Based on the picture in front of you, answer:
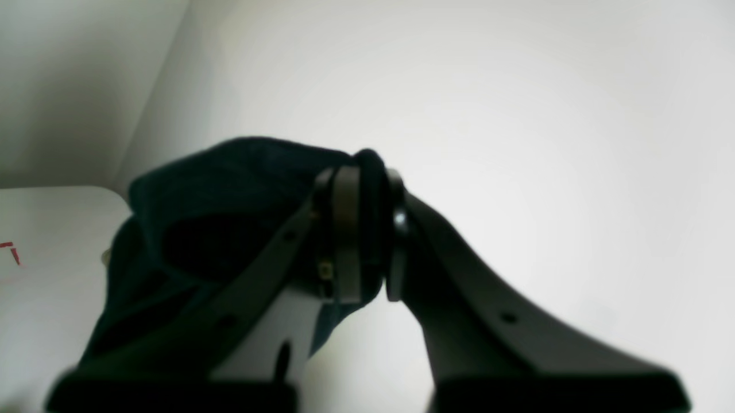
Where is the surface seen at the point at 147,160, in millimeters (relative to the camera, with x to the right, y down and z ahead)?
(-526, -110, 746)

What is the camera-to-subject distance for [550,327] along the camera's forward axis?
55 millimetres

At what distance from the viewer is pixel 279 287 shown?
0.068 meters

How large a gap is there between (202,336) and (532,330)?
5.7 cm

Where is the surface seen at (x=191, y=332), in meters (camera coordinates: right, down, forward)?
(-0.031, 0.022, 0.056)

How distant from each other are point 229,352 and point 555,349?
0.052 m

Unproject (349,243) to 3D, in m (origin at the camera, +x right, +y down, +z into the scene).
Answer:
(-0.005, 0.011, 0.094)

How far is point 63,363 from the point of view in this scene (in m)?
0.469

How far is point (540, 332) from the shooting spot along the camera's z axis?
0.177 feet

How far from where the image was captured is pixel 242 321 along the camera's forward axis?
58mm

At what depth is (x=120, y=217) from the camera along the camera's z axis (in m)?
0.728

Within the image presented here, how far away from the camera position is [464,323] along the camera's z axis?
65mm

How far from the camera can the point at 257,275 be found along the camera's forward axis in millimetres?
72

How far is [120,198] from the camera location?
2.524ft
